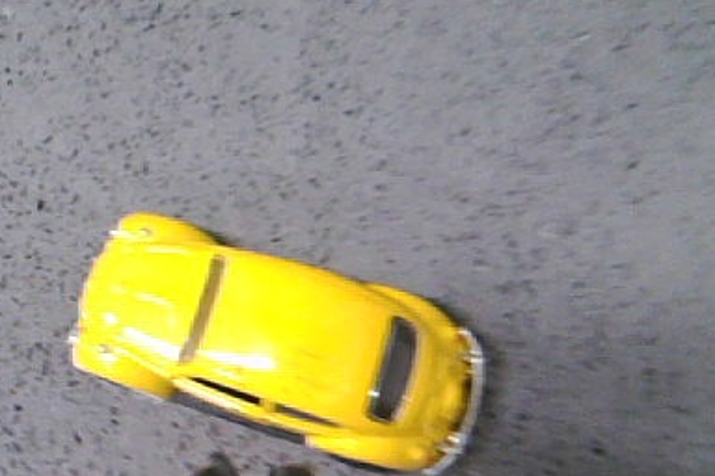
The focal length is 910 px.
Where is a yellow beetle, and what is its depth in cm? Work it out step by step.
Position in the image: (349, 365)
Edges: (86, 281), (477, 408)
Apparent span = sqrt((477 - 86)**2 + (408 - 281)**2) = 411 px
True span ~ 10.9 cm
Depth = focal length * true span / apparent span = 910 * 10.9 / 411 = 24.1 cm
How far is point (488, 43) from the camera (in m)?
0.281
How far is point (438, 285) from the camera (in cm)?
26.2
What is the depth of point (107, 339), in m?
0.238
